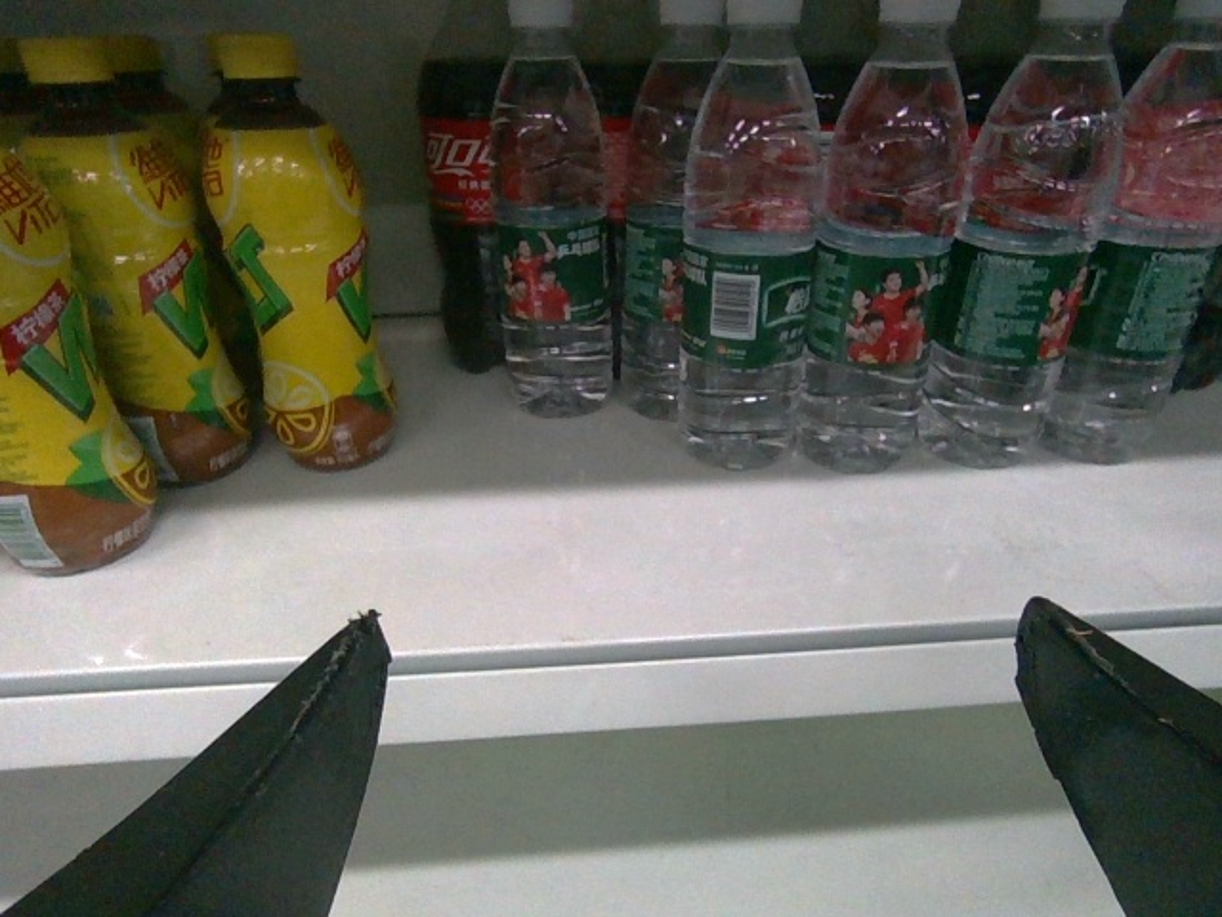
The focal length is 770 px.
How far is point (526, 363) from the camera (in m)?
0.443
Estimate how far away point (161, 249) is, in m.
0.335
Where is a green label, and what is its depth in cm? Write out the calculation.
Pixel: (745, 316)
Endpoints: (686, 306), (806, 310)
Apparent span = √((806 − 686)² + (310 − 306)²) = 120 px
True span ≈ 5.7 cm
Depth = focal length × true span / apparent span = 770 × 5.7 / 120 = 36.6 cm
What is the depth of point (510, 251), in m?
0.408
